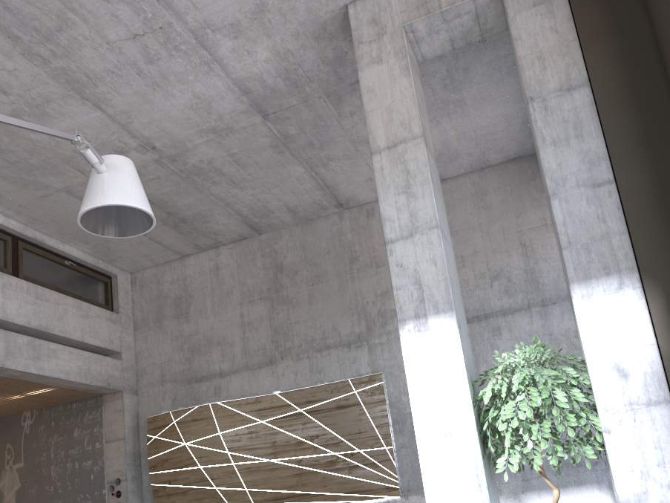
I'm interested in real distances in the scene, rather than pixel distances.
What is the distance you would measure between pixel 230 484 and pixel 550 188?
18.5 ft

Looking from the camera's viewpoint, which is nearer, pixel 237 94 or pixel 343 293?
pixel 237 94

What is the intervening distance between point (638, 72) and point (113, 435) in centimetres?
753

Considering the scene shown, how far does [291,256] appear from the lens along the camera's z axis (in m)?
8.99

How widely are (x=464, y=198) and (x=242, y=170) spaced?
278 cm

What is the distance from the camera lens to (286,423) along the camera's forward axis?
8139 mm

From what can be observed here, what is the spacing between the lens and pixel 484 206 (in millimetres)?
8232

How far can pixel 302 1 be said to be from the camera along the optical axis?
549 centimetres

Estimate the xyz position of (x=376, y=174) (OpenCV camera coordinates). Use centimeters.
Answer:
(31, -56, 499)

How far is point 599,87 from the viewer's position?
4582 millimetres

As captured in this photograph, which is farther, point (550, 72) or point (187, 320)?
point (187, 320)

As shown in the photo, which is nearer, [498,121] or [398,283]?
[398,283]

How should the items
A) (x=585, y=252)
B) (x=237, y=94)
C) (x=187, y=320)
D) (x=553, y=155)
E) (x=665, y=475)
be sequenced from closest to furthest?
1. (x=665, y=475)
2. (x=585, y=252)
3. (x=553, y=155)
4. (x=237, y=94)
5. (x=187, y=320)

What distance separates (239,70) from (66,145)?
80.5 inches

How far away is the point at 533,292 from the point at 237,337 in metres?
3.91

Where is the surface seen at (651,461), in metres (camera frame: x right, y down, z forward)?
(1.85, 1.22, 3.71)

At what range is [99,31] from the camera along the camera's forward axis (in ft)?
17.9

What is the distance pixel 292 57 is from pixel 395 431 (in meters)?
4.33

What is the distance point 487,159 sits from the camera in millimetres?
8201

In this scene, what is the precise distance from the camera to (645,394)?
3843 mm

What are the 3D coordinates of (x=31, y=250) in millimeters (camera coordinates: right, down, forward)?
(-3816, -6, 8194)

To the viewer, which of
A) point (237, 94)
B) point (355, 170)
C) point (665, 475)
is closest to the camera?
point (665, 475)

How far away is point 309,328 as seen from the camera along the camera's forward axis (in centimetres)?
854
